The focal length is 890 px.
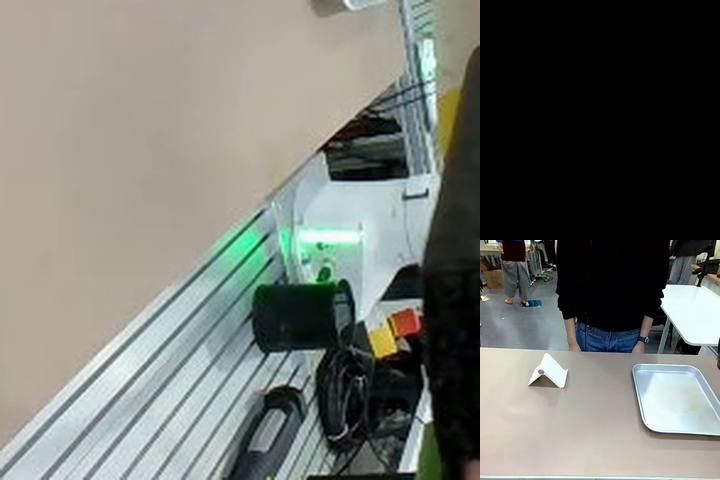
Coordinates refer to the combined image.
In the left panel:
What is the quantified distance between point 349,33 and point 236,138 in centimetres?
37.2

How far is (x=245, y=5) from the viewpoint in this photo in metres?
0.663

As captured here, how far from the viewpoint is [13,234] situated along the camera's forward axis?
38.5 cm

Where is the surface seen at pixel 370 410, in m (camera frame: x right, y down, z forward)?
(0.187, 0.253, 1.292)

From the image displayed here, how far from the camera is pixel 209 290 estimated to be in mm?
912

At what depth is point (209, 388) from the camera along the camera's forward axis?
0.883 meters

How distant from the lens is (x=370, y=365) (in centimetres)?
125.1

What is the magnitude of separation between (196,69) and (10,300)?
0.250 m

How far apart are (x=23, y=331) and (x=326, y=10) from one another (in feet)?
1.883

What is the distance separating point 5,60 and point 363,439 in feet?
3.368

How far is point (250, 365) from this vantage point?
982 millimetres

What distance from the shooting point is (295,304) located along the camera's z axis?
1.005 metres

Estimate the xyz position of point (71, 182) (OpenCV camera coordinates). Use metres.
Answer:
(-0.083, -0.027, 0.434)

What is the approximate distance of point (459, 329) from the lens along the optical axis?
0.096 metres

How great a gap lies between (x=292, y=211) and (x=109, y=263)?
2.224 feet

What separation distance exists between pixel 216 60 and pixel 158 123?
0.343ft

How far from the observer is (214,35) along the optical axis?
1.977 feet

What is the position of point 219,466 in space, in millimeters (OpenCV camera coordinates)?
(-26, 225, 876)
